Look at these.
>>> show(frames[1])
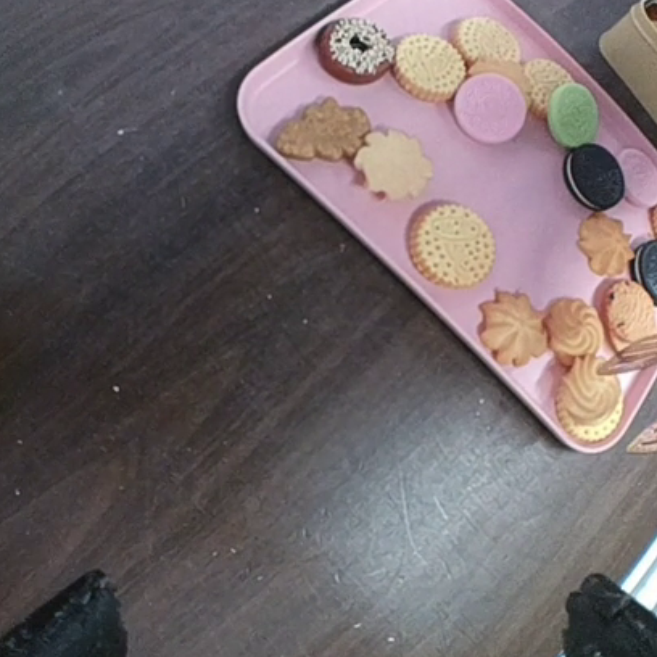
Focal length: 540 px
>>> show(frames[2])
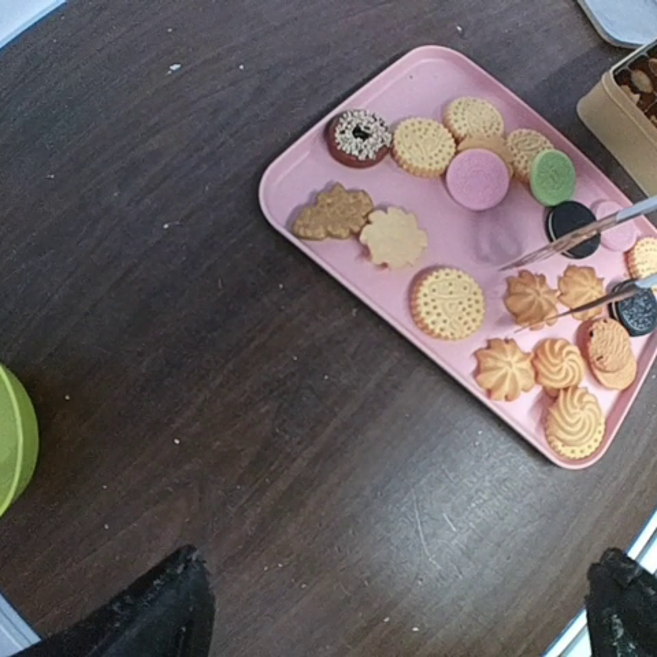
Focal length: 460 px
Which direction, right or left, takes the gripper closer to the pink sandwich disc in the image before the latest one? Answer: Right
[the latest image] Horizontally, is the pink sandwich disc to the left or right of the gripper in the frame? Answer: Right
